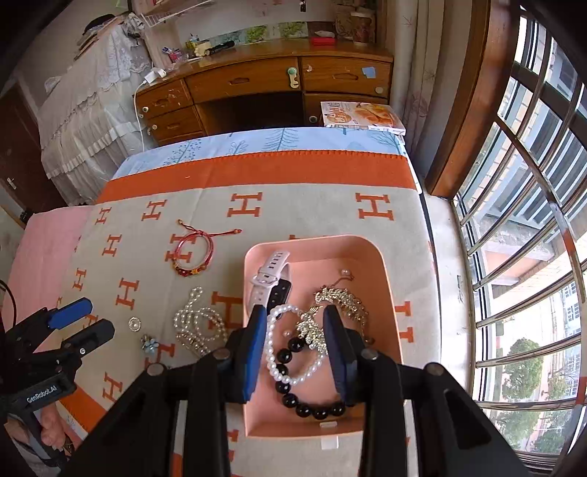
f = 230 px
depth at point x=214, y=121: 930 millimeters
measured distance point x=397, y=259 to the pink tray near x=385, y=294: 71 millimeters
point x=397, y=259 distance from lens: 238 millimeters
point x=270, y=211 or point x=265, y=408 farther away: Point x=270, y=211
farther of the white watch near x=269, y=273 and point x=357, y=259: Point x=357, y=259
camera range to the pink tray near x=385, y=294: 184 millimeters
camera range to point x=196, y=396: 54 millimeters
